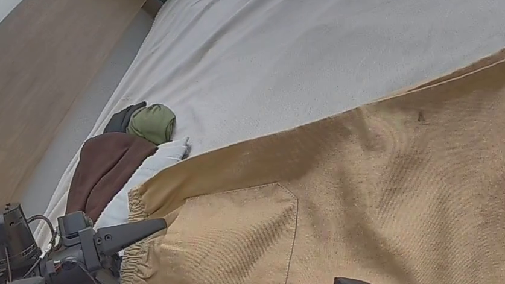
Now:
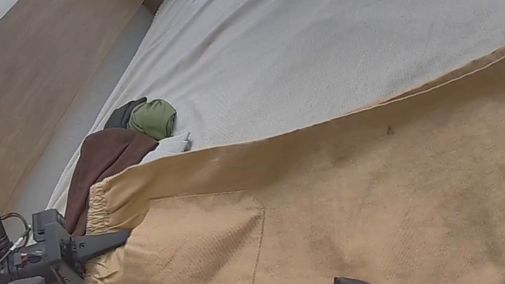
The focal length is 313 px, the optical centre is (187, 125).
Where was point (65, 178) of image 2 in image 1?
[65, 182]
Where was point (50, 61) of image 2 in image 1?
[50, 65]
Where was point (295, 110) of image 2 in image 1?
[294, 116]
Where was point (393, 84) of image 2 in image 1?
[391, 90]
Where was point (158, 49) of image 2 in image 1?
[157, 53]
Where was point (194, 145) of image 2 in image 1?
[197, 148]
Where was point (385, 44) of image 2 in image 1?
[383, 50]
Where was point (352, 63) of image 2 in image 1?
[350, 68]
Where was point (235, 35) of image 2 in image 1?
[234, 40]
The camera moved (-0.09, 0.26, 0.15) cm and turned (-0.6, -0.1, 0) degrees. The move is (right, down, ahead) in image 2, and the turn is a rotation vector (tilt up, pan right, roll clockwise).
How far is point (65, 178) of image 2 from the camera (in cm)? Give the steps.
Same point in image 1: (65, 182)
Lens distortion: too large to triangulate
Depth by eye ≈ 88.1 cm
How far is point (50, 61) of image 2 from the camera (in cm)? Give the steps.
Same point in image 1: (50, 65)
Lens distortion: too large to triangulate
Depth by eye ≈ 104.5 cm
